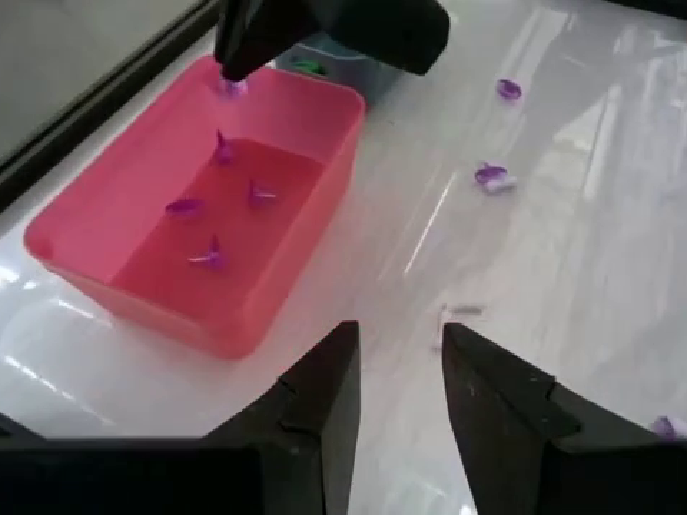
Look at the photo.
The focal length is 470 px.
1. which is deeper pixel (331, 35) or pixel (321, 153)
pixel (321, 153)
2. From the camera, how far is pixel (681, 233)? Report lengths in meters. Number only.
0.320
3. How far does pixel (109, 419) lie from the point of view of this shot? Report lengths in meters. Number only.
0.254
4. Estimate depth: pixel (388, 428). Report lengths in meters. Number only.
0.249
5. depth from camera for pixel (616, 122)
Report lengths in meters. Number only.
0.385
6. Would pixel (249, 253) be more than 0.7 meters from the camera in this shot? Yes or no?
no
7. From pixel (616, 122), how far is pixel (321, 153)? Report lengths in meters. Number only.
0.254
